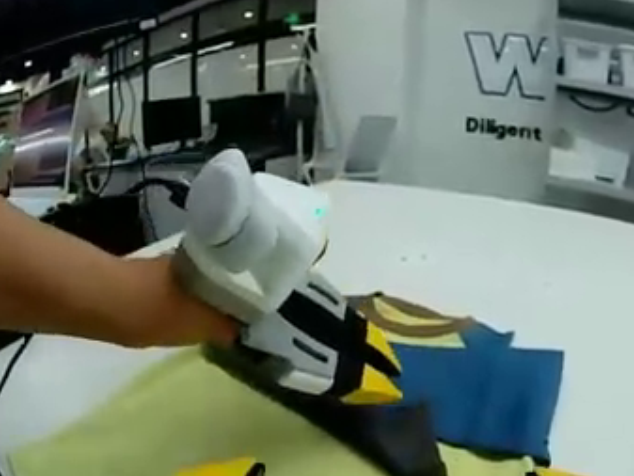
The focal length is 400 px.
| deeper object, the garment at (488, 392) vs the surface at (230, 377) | surface at (230, 377) |
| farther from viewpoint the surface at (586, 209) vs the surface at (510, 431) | surface at (586, 209) |
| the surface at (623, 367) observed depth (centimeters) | 30.8 |
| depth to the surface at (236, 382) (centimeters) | 34.3 |
